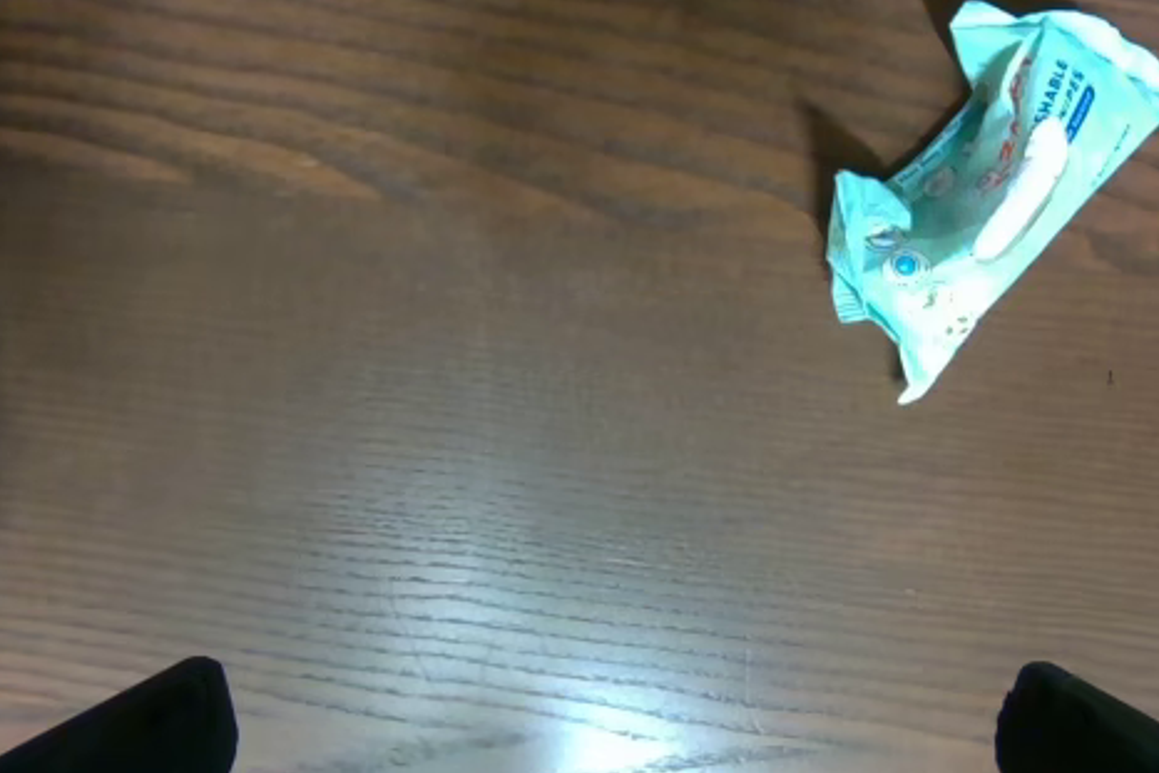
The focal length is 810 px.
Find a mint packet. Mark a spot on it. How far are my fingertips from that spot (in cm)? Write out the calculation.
Where the fingertips would meet: pixel (603, 707), depth: about 9.5 cm
Mint packet: pixel (943, 232), depth: about 23.9 cm
Ahead = object depth - fingertip depth = 23.9 - 9.5 = 14.4 cm
Right of the fingertips: about 10.0 cm
Down from the fingertips: about -9.0 cm
Distance = sqrt(ahead^2 + right^2 + down^2) = sqrt(14.4^2 + 10.0^2 + (-9.0)^2) = 19.7 cm
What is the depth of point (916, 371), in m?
0.259
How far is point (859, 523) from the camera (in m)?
0.286
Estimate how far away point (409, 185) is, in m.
0.265
